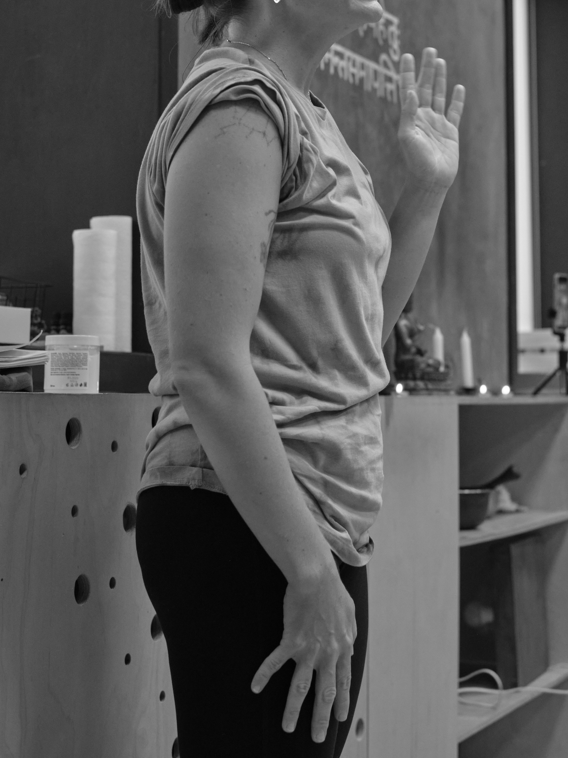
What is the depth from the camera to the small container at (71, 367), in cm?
196.0
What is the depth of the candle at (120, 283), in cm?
276.0
